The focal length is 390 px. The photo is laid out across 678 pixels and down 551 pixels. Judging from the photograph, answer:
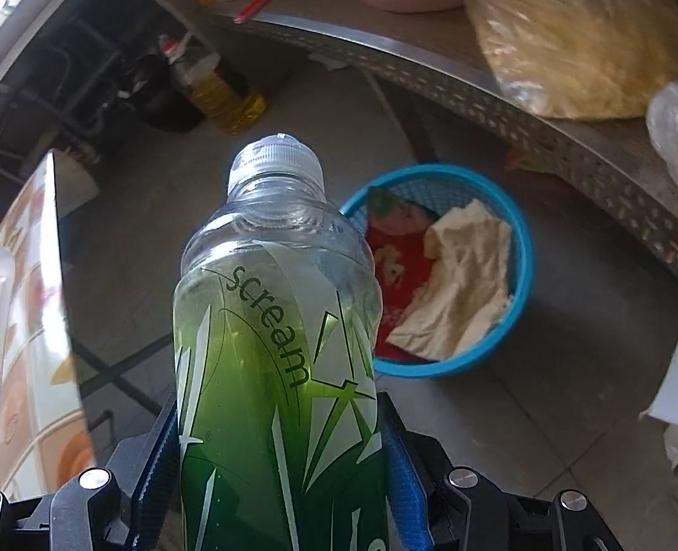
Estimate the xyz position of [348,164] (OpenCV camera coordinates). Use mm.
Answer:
(24, -229, 787)

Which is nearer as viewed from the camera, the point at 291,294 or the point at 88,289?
the point at 291,294

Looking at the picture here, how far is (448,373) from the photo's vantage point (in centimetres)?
34.7

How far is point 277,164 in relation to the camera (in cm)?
14.5

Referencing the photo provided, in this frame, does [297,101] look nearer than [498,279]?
No

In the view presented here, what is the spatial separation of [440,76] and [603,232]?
14.83 inches

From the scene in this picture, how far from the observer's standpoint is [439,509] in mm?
70

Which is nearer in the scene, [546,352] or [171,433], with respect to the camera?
[171,433]

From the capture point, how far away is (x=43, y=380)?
0.214m

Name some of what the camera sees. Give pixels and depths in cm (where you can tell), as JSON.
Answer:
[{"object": "metal shelf", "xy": [527, 125], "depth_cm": 25.3}, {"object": "blue mesh waste basket", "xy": [515, 244]}]

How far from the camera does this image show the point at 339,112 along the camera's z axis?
2.853ft

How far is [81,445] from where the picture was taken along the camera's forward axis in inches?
7.14

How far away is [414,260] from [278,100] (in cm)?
76.2

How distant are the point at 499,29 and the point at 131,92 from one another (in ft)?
3.730

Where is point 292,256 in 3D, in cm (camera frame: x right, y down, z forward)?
(-1.2, -0.5, 10.4)

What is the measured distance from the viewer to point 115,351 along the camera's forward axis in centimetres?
91.8

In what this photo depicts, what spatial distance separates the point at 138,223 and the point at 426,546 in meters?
1.229

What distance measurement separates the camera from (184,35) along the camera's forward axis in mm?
794
